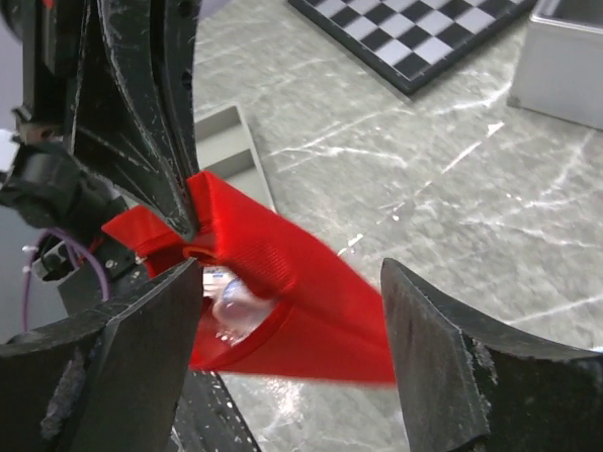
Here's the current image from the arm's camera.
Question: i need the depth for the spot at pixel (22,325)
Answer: 0.499 m.

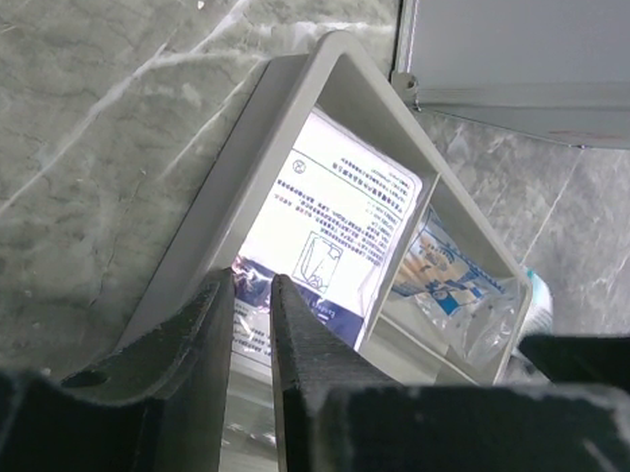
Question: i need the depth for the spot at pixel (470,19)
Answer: 0.221 m.

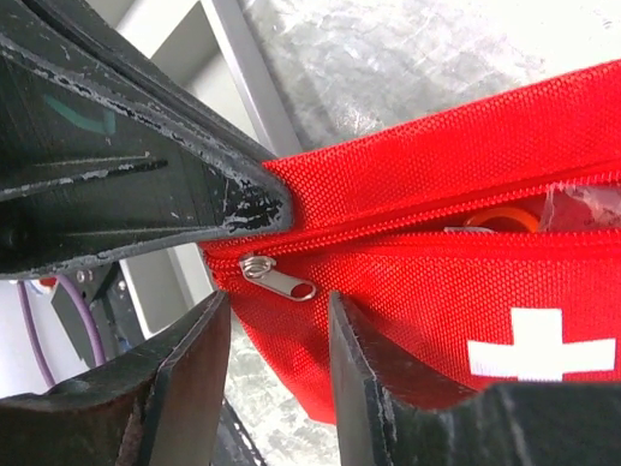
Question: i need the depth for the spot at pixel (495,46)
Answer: 0.193 m.

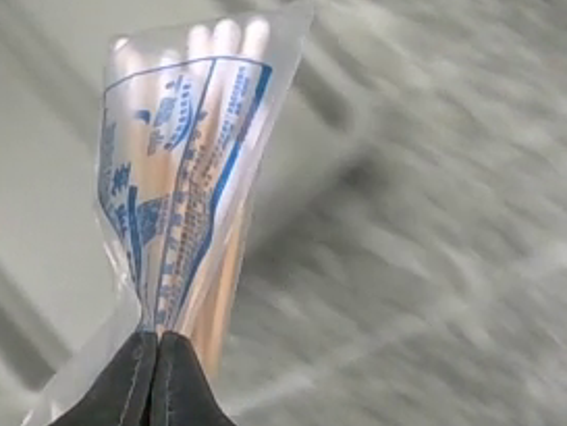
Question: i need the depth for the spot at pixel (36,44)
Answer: 0.289 m.

